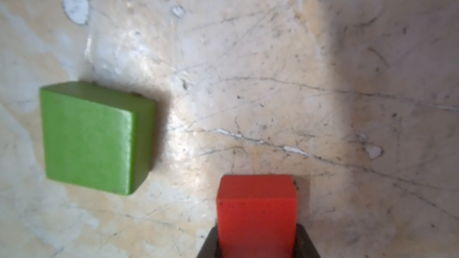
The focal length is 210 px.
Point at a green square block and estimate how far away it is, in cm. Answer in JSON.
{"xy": [94, 136], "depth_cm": 6.7}
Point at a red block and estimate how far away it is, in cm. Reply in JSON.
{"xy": [257, 199], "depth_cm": 7.7}
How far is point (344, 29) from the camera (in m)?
0.072
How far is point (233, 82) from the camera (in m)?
0.077
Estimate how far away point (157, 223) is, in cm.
9.5
